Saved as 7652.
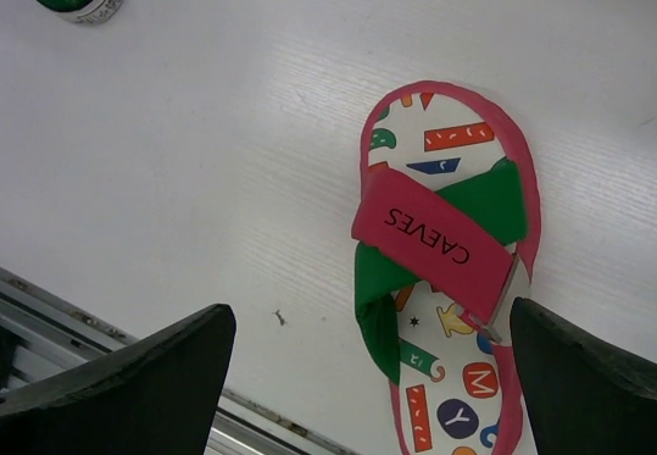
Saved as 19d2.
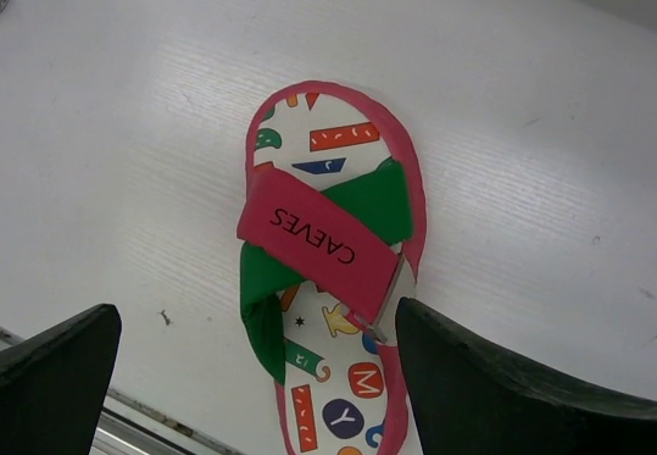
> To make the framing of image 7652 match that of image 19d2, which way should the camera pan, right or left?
right
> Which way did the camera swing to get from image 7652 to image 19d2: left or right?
right
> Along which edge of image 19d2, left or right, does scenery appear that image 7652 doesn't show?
right
